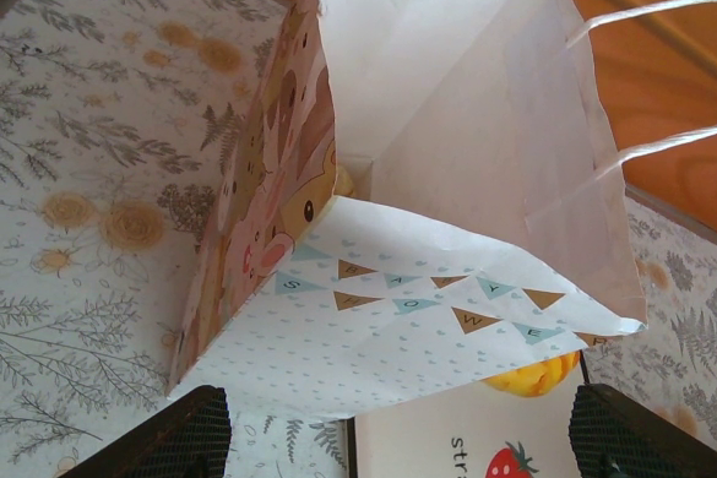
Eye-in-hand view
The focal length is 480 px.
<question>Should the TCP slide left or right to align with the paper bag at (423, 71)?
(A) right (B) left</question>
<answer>A</answer>
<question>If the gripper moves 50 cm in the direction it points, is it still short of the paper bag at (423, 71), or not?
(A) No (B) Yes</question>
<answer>A</answer>
